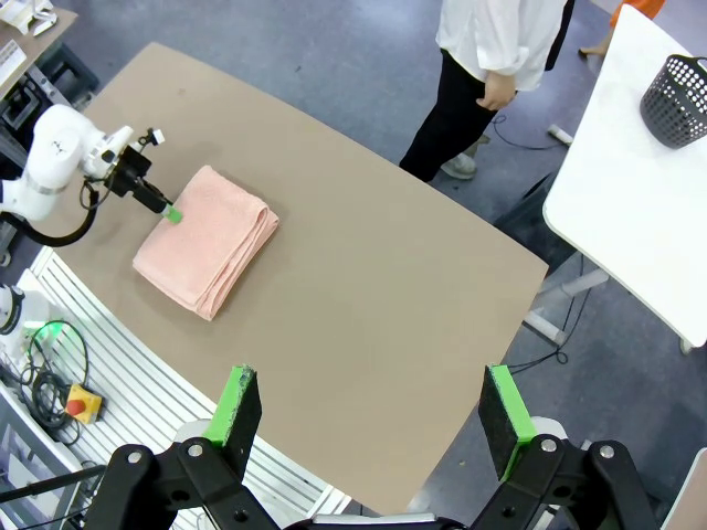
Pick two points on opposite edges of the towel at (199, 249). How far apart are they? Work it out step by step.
Real span ≈ 24.3 cm
Edges: (167, 295), (243, 188)
Apparent span = √((243 - 167)² + (295 - 188)²) = 131 px
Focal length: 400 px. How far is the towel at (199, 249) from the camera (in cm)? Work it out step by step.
Depth = focal length × real span / apparent span = 400 × 24.3 / 131 = 74.2 cm
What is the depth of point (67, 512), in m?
0.672
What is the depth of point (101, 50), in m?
2.005
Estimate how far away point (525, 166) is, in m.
1.872
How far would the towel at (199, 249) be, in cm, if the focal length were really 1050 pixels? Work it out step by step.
Depth = focal length × real span / apparent span = 1050 × 24.3 / 131 = 194.8 cm
